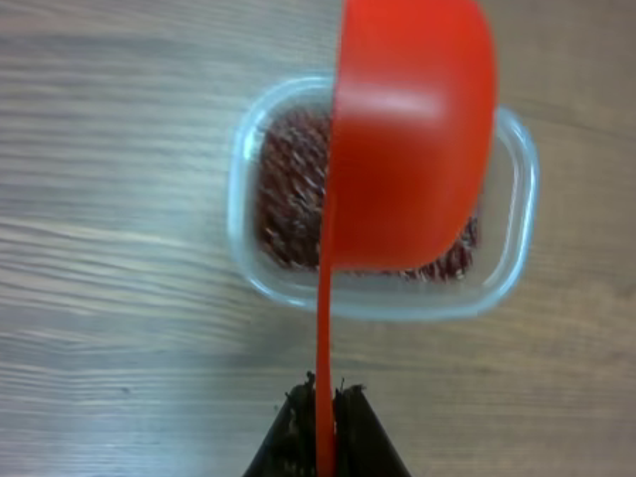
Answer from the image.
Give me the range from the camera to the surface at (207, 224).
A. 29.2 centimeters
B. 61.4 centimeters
A
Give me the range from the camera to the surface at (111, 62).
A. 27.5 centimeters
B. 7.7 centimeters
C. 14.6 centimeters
A
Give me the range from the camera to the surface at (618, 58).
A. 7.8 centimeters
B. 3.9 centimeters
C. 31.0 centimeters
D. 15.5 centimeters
C
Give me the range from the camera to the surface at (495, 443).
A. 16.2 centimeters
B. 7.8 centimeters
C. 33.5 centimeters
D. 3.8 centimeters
C
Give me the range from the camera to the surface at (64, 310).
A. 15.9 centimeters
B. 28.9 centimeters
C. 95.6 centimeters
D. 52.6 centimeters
B
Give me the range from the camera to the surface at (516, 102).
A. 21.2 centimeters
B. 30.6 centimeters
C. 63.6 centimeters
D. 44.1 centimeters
B
